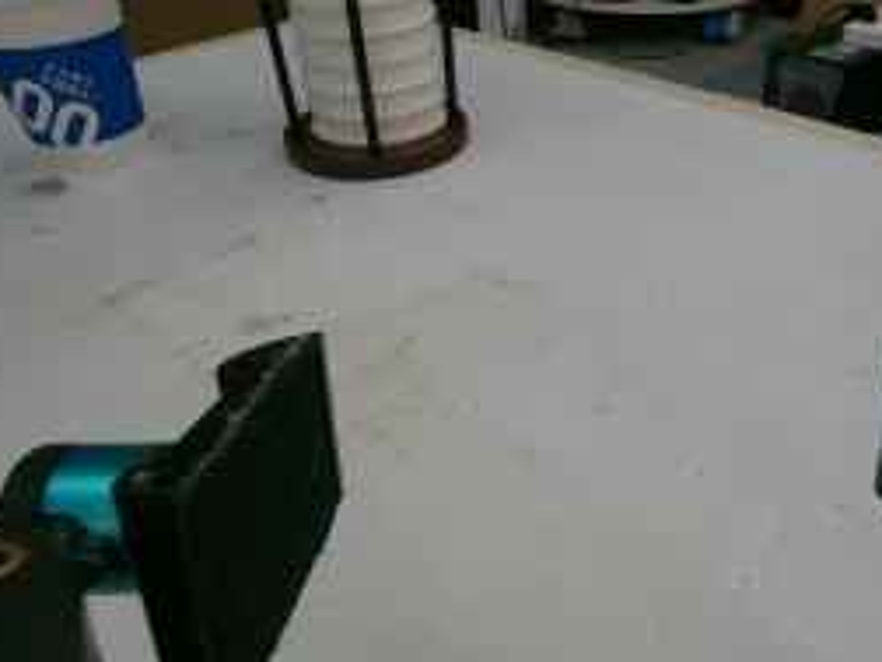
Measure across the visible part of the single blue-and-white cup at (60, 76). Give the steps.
True size ≈ 6.7 cm
Edge pixels: (0, 91), (129, 59)
Size in the image = √((129 − 0)² + (91 − 59)²) = 133 px
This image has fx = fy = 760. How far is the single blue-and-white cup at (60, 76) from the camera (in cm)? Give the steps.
Depth = focal length × true size / size in the image = 760 × 6.7 / 133 = 38.3 cm
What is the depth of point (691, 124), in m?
0.47
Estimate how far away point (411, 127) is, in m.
0.42
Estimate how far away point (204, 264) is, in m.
0.35
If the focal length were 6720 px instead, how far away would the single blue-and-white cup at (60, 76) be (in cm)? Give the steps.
Depth = focal length × true size / size in the image = 6720 × 6.7 / 133 = 338.5 cm
